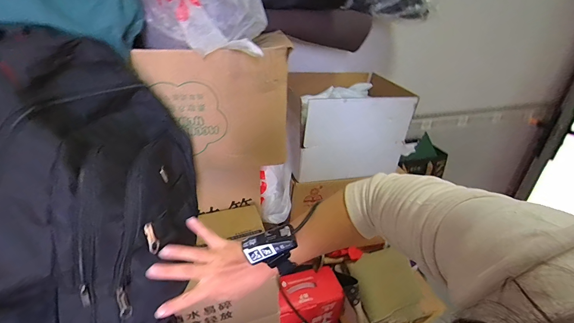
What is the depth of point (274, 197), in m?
0.971
